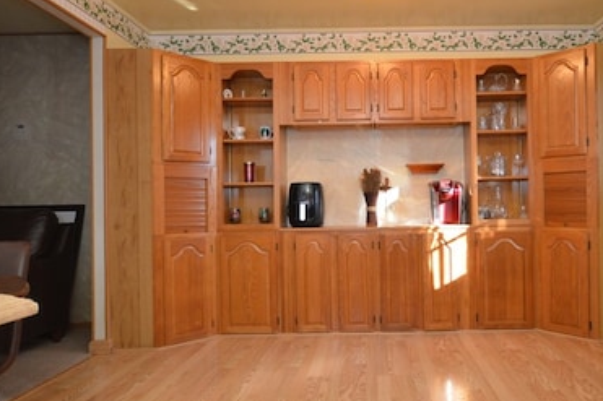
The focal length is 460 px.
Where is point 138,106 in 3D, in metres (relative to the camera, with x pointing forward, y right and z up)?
(3.58, -1.13, 0.68)

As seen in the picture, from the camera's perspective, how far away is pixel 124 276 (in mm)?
3573

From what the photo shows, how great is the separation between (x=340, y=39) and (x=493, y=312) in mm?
2643

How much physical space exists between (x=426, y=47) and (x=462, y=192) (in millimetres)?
1315

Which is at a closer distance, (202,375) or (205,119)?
(202,375)

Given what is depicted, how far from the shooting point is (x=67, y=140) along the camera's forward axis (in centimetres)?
451

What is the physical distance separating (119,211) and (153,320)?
82cm

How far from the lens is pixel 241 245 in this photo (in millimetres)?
3795

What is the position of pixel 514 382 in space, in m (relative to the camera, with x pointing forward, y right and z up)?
(2.38, 1.18, -1.01)

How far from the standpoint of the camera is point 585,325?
3.03 meters

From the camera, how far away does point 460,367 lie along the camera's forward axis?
2673 millimetres

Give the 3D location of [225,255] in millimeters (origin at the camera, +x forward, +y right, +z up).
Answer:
(3810, -569, -438)

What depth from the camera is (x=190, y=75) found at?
3738 mm

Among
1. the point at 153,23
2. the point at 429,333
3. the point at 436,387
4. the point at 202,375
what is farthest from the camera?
the point at 153,23

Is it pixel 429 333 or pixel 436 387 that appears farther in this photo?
pixel 429 333

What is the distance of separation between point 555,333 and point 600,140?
149 cm

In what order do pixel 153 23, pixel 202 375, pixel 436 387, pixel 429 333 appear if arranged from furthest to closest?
pixel 153 23, pixel 429 333, pixel 202 375, pixel 436 387

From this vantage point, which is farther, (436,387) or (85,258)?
(85,258)

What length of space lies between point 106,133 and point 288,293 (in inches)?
69.6

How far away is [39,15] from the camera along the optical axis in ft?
13.1

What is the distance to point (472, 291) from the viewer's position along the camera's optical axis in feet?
11.3

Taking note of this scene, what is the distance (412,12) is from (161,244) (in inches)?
103

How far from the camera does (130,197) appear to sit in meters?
3.58
